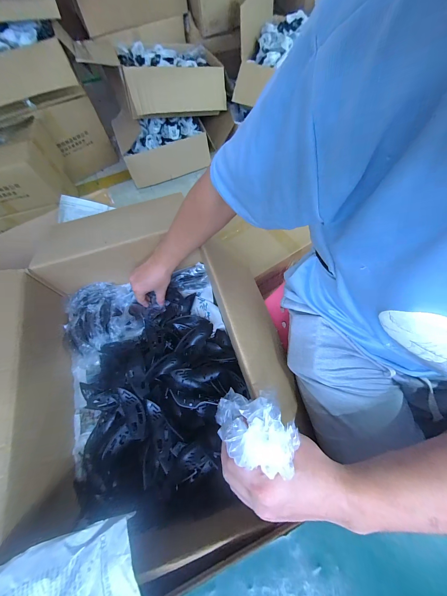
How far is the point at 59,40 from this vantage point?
1030 millimetres

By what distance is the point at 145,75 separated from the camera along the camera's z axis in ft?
3.43

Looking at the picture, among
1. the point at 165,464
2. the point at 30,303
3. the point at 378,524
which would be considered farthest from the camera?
the point at 30,303

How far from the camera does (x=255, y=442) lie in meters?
0.24

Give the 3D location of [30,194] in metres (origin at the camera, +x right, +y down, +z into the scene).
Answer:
(-0.883, -0.474, 1.073)

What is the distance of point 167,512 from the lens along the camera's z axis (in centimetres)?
38.8

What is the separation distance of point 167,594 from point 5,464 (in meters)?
0.27

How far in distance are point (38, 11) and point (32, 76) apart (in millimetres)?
244

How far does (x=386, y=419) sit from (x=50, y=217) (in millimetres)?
1000

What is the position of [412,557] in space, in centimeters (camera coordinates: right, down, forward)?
(20.8, 28.6, 25.8)

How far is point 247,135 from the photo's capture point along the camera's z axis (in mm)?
244

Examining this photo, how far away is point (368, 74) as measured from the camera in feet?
0.44

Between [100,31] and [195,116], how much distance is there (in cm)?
55.0

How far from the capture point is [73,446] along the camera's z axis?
0.45 metres

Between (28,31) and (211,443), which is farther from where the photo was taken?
(28,31)

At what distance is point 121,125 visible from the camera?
1.41 meters

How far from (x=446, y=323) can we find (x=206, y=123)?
1.53 metres

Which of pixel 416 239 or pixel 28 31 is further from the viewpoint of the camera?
pixel 28 31

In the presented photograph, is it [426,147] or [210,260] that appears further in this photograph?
[210,260]

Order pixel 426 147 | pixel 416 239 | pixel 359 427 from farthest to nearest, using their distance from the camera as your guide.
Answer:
pixel 359 427 → pixel 416 239 → pixel 426 147

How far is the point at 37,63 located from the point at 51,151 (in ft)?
1.17

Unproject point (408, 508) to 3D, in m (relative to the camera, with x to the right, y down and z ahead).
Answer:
(0.174, 0.198, 0.220)

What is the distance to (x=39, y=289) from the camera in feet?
1.71
